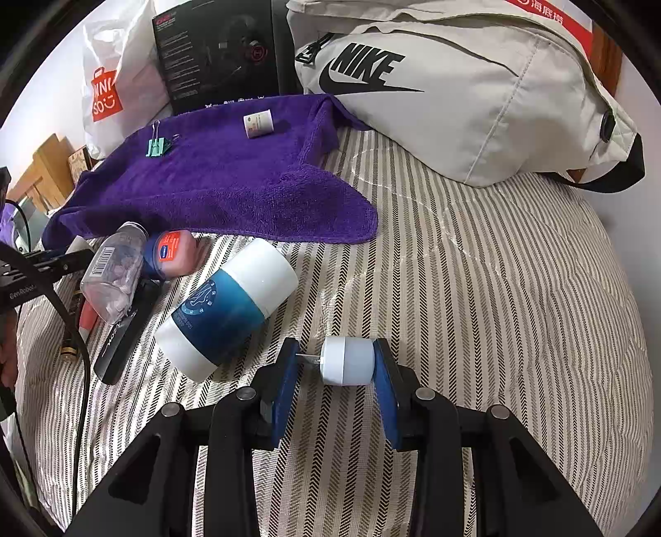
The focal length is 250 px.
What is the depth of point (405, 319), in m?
0.14
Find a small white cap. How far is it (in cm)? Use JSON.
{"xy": [347, 358], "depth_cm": 10.5}
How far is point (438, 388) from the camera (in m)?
0.11
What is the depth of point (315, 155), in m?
0.18
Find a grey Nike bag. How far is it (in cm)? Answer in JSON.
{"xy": [492, 97], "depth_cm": 12.3}
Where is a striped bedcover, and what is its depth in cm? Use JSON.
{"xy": [499, 291], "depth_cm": 14.3}
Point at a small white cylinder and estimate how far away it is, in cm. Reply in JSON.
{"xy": [258, 124], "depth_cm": 23.3}
